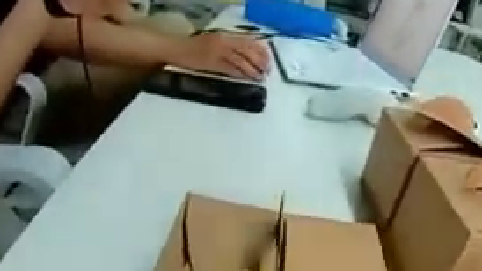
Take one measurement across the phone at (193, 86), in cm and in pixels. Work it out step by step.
True span ~ 16.8 cm
Endpoints: (150, 79), (266, 99)
Span in the image = sqrt((266 - 150)**2 + (99 - 79)**2) = 118 px
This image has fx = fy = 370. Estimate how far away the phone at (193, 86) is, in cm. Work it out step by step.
Depth = focal length * true span / span in the image = 370 * 16.8 / 118 = 52.7 cm
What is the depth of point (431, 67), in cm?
105.9
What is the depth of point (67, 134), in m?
0.674
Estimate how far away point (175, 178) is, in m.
0.320
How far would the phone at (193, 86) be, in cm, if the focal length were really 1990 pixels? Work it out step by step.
Depth = focal length * true span / span in the image = 1990 * 16.8 / 118 = 283.3 cm
